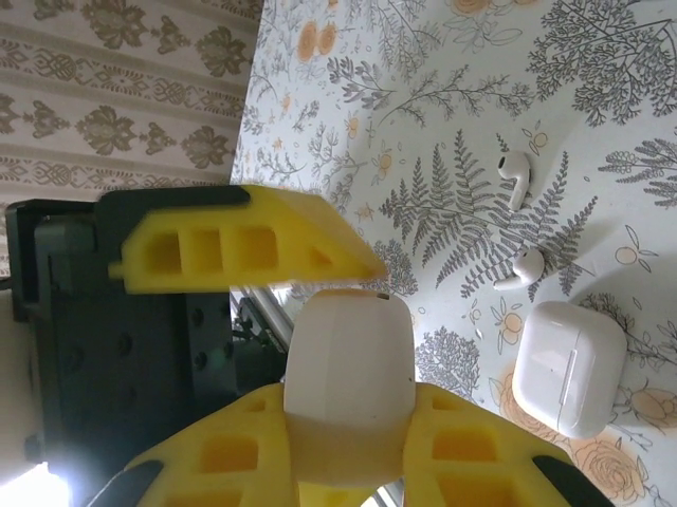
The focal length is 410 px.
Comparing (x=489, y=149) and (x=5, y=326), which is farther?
(x=489, y=149)

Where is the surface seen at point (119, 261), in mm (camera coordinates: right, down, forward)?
(-55, 2, 101)

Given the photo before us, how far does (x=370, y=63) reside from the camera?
33.9cm

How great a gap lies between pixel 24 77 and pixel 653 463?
2.247ft

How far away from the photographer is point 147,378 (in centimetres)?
12.5

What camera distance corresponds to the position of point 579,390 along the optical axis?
0.588 feet

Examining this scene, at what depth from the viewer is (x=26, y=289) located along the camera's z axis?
0.361 ft

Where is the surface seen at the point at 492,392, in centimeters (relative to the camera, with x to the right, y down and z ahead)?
(8.8, 8.1, 24.0)

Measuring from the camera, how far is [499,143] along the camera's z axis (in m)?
0.239

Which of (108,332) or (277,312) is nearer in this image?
(108,332)

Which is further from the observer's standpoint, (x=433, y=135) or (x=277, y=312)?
(x=277, y=312)

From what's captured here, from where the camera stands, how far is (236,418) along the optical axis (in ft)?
0.249

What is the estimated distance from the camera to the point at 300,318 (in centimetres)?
9.0

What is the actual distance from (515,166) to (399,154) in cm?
10.5

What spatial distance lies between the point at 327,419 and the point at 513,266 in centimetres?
17.1

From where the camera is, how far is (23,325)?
114 mm

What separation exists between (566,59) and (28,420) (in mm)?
265

